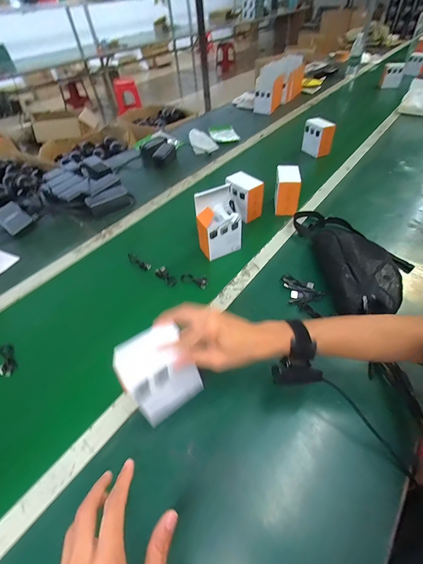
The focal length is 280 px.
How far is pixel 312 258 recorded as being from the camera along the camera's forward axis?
2.296 feet

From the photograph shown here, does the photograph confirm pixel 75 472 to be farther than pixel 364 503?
Yes

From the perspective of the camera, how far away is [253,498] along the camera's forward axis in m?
0.41

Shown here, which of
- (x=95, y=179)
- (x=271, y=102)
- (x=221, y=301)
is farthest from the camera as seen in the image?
(x=271, y=102)

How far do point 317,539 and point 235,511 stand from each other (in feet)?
0.37

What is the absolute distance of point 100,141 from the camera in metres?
2.11

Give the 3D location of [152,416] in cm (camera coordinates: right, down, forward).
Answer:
(-9.1, 20.7, 43.3)

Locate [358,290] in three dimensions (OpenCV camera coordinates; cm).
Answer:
(30.2, 1.6, 57.2)

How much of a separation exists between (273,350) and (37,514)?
1.328 feet

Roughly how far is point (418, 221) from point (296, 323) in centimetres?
62.7

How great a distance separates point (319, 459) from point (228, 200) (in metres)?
0.56

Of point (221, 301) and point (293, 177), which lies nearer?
point (221, 301)

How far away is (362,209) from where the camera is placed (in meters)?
0.85

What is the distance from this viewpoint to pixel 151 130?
1990 millimetres

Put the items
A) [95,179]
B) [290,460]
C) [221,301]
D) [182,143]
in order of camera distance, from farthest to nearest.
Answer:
[182,143], [95,179], [221,301], [290,460]

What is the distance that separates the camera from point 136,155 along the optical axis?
1202 mm

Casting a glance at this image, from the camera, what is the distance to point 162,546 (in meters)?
0.26

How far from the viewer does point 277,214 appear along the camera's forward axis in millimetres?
875

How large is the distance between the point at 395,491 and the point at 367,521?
0.191ft

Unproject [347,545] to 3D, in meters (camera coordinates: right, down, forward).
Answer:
(0.176, 0.341, 0.365)

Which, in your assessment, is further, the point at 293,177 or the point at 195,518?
the point at 293,177

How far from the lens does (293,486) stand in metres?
0.41

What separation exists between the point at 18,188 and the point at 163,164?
3.346 feet
